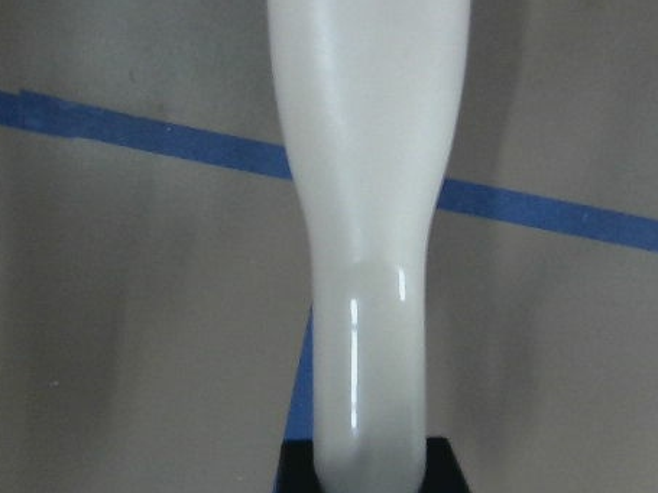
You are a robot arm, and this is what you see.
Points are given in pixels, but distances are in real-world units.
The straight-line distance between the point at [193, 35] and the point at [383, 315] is 10.8 centimeters.
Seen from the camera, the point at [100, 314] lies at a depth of 21.5 centimeters.
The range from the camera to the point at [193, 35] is 18.9 centimeters.
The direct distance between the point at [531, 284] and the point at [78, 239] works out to 14.3 centimeters.
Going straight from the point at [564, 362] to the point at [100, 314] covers 15.1 centimeters.
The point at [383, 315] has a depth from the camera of 12.8 centimeters.
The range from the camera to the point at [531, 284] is 21.2 centimeters.
